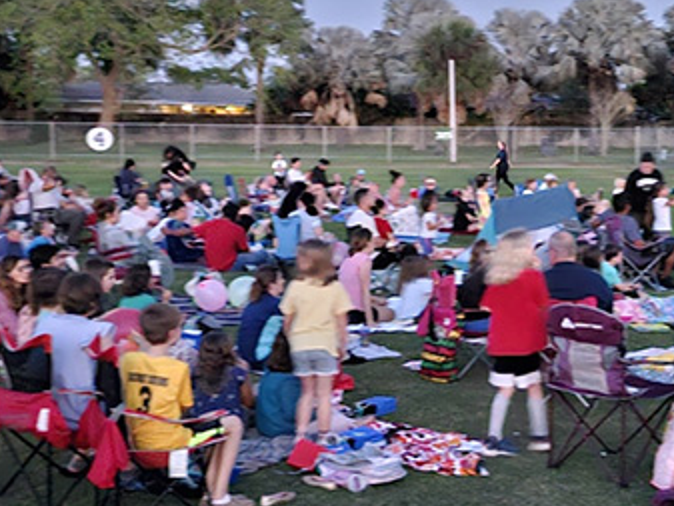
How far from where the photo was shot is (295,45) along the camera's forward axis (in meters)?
53.7

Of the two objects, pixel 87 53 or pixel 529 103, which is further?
pixel 529 103

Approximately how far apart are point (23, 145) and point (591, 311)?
42.1m

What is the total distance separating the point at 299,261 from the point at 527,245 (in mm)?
1484

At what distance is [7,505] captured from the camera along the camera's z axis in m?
6.34

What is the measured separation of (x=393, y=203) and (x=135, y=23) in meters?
35.0

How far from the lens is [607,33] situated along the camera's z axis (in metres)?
55.7

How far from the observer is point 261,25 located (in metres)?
52.8

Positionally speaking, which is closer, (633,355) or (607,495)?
(607,495)

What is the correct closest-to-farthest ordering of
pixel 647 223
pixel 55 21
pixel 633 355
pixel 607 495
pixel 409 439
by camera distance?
pixel 607 495
pixel 409 439
pixel 633 355
pixel 647 223
pixel 55 21

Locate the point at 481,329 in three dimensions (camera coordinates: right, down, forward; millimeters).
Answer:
(1311, 692, 9376)

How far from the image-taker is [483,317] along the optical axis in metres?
9.32

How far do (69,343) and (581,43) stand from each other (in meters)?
53.7

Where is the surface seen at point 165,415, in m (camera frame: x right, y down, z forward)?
(-0.86, 0.83, 5.56)

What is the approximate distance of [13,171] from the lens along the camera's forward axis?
3516cm

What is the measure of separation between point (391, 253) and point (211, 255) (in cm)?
247

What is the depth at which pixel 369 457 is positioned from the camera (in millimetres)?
6747

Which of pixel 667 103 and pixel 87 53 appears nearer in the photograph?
pixel 87 53

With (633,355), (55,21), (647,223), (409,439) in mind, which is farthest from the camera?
(55,21)

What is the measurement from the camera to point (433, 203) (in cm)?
1740

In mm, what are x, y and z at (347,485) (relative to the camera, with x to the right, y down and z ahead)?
(74, 1388, 6326)

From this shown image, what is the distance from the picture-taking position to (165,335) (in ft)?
18.4

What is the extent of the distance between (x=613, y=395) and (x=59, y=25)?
46418 mm
